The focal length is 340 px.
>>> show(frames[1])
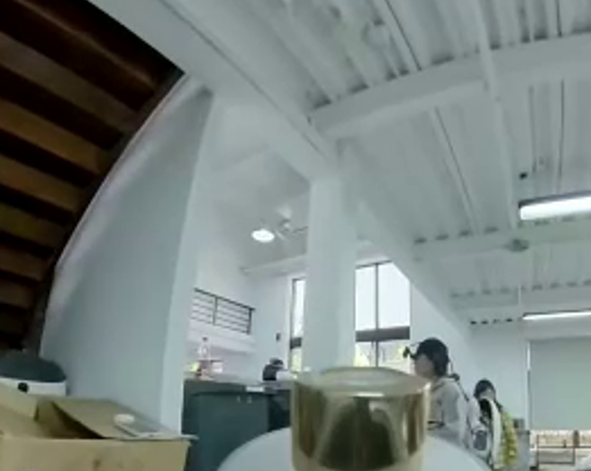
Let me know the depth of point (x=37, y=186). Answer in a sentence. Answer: In camera coordinates, point (x=37, y=186) has a depth of 176 cm.
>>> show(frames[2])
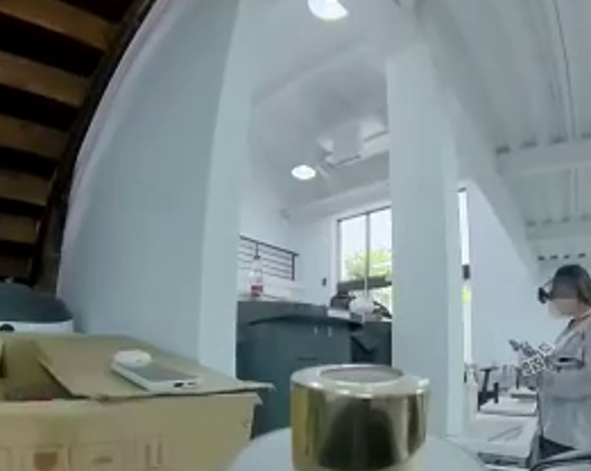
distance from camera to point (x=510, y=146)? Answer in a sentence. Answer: From the viewpoint of this photo, point (x=510, y=146) is 268 cm away.
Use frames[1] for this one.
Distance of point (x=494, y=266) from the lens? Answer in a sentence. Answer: Point (x=494, y=266) appears at a camera distance of 380 cm.
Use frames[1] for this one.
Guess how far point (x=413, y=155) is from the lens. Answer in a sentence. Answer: Point (x=413, y=155) is at a depth of 242 cm.
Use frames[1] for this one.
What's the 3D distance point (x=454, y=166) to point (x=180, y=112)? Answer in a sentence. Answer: The segment joining point (x=454, y=166) and point (x=180, y=112) has a length of 182 cm.
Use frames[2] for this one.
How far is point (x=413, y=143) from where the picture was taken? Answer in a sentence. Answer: The camera's distance to point (x=413, y=143) comes out to 149 cm.
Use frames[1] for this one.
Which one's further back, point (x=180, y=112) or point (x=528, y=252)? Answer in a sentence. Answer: Given point (x=180, y=112) and point (x=528, y=252), the farther one from the lens is point (x=528, y=252).
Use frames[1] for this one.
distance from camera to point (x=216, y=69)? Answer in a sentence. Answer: The range from the camera to point (x=216, y=69) is 163 cm.
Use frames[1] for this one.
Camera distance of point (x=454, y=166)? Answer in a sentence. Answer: From where the picture was taken, point (x=454, y=166) is about 242 cm away.
